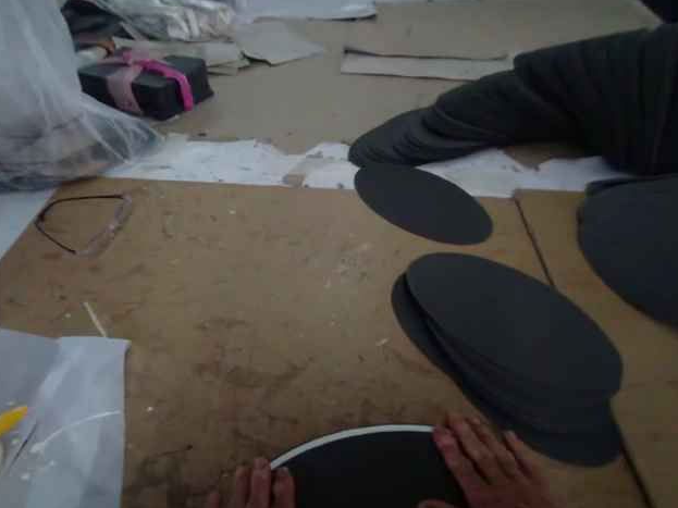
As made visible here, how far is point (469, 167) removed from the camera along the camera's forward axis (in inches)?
23.99

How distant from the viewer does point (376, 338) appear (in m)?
0.381

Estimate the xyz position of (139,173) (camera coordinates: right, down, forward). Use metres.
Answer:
(-0.329, -0.173, 0.560)

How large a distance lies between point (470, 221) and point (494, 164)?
178 millimetres

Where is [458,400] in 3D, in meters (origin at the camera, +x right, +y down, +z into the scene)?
(0.122, 0.199, 0.336)

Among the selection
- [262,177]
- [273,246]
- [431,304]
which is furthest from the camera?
[262,177]

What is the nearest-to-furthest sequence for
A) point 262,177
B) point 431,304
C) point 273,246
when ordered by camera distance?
point 431,304
point 273,246
point 262,177

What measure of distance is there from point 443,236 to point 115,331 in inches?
17.68

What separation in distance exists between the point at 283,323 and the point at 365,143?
1.434 ft

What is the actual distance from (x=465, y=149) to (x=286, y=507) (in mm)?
682

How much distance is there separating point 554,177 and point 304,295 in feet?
1.564

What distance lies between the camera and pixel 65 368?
32.4 centimetres

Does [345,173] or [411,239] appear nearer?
[411,239]

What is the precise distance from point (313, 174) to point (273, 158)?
0.304 feet

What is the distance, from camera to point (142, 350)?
1.146ft

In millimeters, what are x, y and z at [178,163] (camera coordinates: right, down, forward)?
(-273, -201, 587)

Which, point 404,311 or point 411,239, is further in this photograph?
point 411,239

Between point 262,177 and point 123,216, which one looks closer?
point 123,216

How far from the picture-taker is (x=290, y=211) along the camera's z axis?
51.6 centimetres

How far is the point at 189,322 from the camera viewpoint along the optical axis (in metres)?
0.378

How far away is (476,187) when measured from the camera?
22.49 inches

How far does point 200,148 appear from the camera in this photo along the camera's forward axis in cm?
61.6

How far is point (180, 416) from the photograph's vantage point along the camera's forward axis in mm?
305
